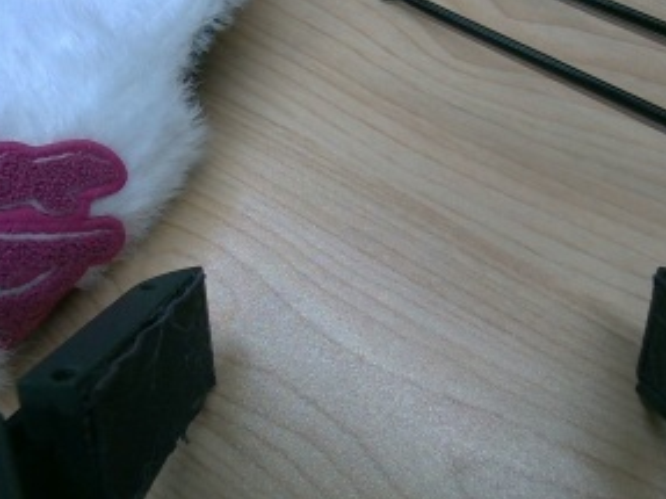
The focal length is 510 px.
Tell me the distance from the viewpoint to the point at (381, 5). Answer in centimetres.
approx. 15.4 centimetres
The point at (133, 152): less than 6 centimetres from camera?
no
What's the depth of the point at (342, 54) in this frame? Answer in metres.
approx. 0.144 metres
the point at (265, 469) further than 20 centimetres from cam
no
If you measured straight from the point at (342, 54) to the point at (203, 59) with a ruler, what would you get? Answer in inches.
approx. 1.5 inches
